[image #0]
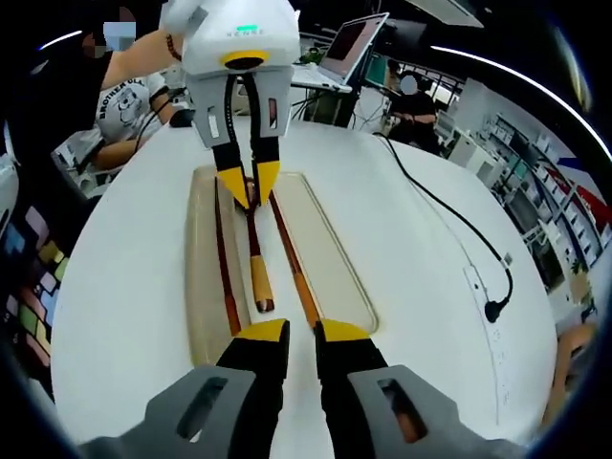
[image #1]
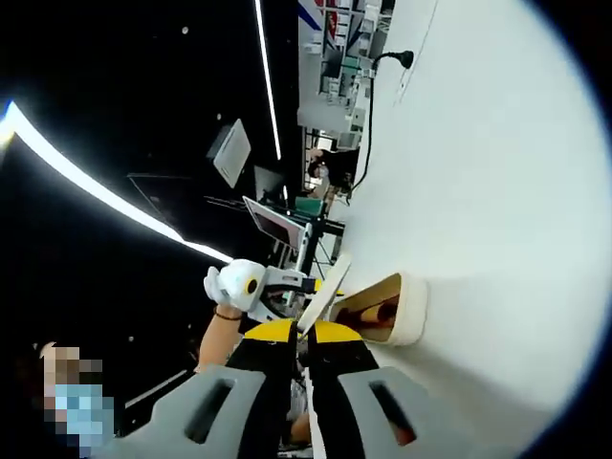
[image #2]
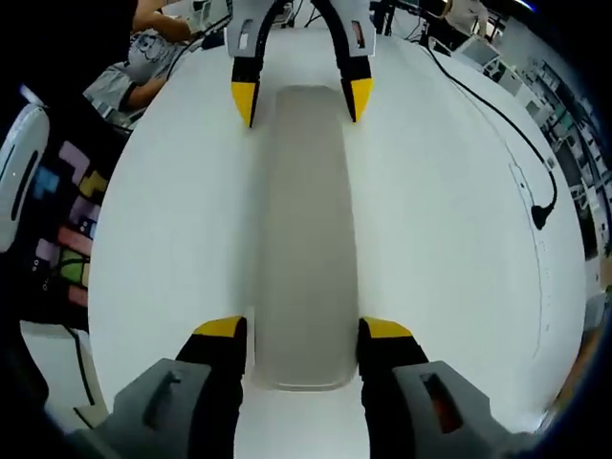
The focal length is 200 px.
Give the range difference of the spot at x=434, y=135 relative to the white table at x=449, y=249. 4 centimeters.
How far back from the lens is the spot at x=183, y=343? 11 centimeters.
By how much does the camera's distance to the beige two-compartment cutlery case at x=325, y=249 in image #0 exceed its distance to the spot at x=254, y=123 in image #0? 7 centimeters.
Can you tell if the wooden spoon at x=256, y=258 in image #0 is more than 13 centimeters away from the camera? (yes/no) Yes.
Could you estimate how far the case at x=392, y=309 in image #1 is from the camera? 14 centimeters.
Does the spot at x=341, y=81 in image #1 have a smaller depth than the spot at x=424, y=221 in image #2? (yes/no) No.
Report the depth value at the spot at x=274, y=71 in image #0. 12 centimeters.
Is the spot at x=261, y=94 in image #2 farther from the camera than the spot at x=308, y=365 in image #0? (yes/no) Yes.
